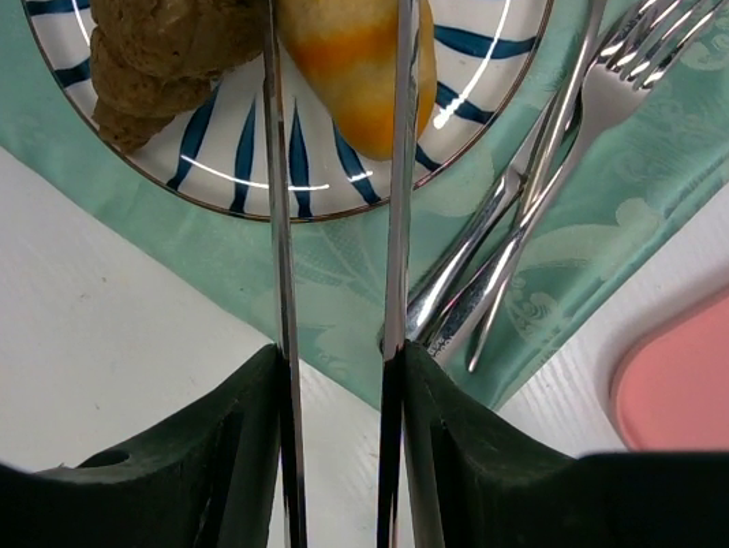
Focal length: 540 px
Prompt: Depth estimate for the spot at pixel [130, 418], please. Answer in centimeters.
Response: It's about 26.1 cm away.

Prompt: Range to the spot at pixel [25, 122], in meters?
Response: It's 0.225 m away.

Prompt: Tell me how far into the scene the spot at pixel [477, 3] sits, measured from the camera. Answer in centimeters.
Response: Roughly 20.5 cm from the viewpoint.

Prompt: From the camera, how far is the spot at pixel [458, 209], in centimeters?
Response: About 22.7 cm.

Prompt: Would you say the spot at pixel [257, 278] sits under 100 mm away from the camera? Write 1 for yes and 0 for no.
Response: 0

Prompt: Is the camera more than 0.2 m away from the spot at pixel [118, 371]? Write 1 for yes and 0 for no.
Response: 1

